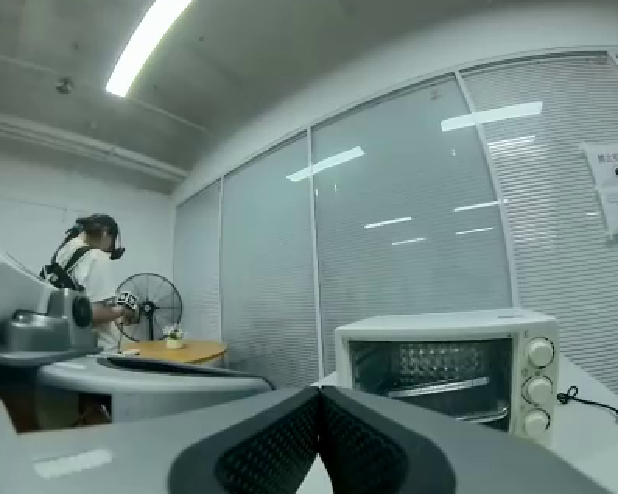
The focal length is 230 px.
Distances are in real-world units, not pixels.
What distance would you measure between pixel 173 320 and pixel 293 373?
1.833 metres

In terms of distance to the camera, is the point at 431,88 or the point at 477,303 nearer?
the point at 477,303

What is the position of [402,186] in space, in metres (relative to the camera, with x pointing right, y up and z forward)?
(0.519, 0.348, 1.252)

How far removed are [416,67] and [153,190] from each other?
329.0 centimetres

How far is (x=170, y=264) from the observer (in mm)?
2836

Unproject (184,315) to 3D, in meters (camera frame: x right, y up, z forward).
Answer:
(-1.472, -0.778, 2.511)

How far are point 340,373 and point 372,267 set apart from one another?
895 mm

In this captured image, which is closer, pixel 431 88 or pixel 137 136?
pixel 431 88

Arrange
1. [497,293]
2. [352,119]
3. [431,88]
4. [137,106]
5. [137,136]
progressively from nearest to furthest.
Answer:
[497,293]
[431,88]
[352,119]
[137,106]
[137,136]

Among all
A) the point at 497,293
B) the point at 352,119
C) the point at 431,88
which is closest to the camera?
the point at 497,293

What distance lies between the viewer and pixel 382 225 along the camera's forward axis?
50.74 inches

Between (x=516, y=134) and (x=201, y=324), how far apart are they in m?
2.916

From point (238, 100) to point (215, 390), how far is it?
3024 mm

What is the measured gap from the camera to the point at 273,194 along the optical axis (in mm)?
1867

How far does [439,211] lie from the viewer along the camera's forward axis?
3.637 feet

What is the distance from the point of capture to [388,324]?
459 mm

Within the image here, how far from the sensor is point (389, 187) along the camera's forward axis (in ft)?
4.252

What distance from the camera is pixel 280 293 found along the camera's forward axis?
165.3 cm

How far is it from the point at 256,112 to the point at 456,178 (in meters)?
1.973

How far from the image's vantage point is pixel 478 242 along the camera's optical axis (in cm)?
97.1

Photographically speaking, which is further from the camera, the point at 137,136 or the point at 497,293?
the point at 137,136

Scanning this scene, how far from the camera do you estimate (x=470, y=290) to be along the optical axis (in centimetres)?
95.6

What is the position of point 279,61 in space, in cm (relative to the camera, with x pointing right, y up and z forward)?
(-32.3, 194.1, 214.7)
